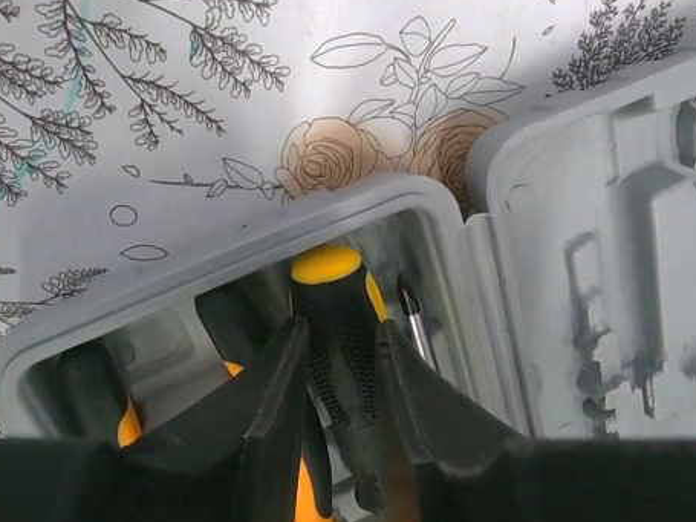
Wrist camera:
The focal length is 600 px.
How far is the surface at column 337, row 3 from me, looking through this camera (inches)? Just the number. Answer: 5.8
Work out how far the surface at column 611, row 222 is from the camera's viewpoint. Report lengths in inches. Just the number. Answer: 7.6
Calculate the distance from the surface at column 611, row 222 to the surface at column 179, row 336. Report lengths in inches. Just the number. Answer: 5.5
Would you say the surface at column 670, row 424 is behind the surface at column 358, row 348, depth-wise, from the camera's view? Answer: yes
What's the distance from my viewpoint to the surface at column 462, row 163 (inches)? Just the number. Answer: 6.9
What distance is the surface at column 179, row 336 from the camera at (inches)? Just the number. Answer: 6.5
I'd like the distance from the camera to the surface at column 667, row 98. Report lengths in inches. Just the number. Answer: 7.1
